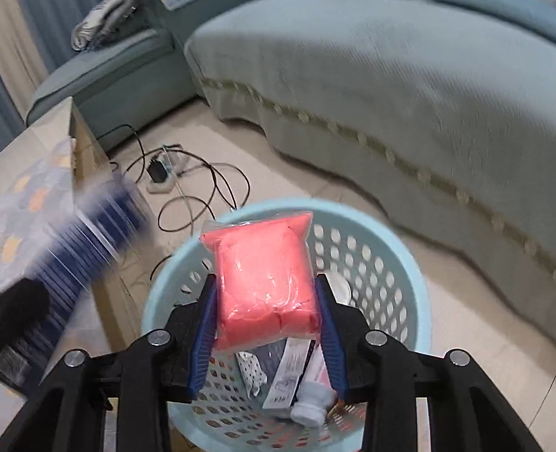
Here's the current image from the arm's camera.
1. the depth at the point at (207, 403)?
0.242 meters
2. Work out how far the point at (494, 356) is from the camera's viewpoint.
0.409 meters
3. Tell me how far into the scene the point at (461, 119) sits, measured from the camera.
0.346 meters
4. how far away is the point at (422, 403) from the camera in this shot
0.371 meters
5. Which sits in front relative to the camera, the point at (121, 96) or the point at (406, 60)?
the point at (406, 60)
